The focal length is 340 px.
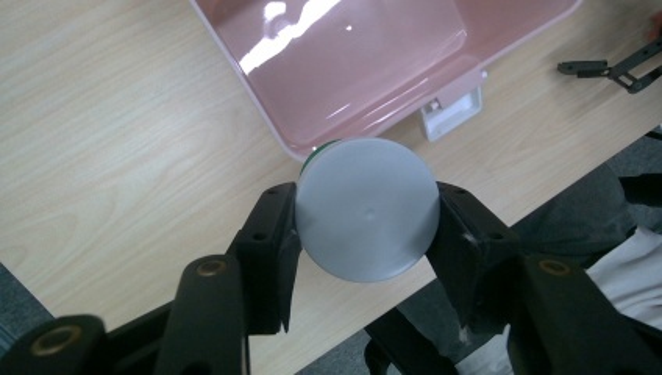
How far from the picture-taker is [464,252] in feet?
0.259

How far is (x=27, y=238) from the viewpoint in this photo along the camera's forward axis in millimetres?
288

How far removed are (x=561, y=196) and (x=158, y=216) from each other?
488 millimetres

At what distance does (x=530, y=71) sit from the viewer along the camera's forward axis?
346 mm

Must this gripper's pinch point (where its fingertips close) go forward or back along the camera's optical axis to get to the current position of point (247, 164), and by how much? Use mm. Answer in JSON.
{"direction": "forward", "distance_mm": 198}

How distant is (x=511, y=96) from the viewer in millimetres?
347

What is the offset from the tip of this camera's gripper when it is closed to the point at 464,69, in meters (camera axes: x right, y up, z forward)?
(0.078, 0.085, 0.107)

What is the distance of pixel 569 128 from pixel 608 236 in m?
0.192

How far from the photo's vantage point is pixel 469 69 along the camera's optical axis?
21.2cm

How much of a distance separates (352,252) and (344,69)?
0.252 meters

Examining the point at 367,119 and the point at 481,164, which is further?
the point at 481,164

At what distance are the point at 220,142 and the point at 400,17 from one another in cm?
20.1

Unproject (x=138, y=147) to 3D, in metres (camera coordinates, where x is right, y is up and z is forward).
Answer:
(-0.167, 0.035, 0.291)

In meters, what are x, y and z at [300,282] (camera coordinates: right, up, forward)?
(-0.031, -0.095, 0.341)

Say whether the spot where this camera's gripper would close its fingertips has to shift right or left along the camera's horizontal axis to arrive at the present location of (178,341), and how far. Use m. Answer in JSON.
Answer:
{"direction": "left", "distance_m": 0.032}

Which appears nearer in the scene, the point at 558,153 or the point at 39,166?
the point at 39,166

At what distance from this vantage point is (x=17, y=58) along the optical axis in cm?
26.4

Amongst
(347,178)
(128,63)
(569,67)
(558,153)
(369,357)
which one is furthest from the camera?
(369,357)

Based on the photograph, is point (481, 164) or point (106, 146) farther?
point (481, 164)

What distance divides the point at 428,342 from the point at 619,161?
0.992 m

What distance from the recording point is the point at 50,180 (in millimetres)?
283

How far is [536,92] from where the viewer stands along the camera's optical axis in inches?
13.85

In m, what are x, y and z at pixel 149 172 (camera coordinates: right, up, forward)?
(-0.160, 0.013, 0.296)

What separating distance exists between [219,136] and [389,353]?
42.7 centimetres

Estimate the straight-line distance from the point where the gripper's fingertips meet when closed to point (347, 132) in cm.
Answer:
21.1

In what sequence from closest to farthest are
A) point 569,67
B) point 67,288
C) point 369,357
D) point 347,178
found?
1. point 347,178
2. point 67,288
3. point 569,67
4. point 369,357

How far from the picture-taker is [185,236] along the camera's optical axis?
0.312 m
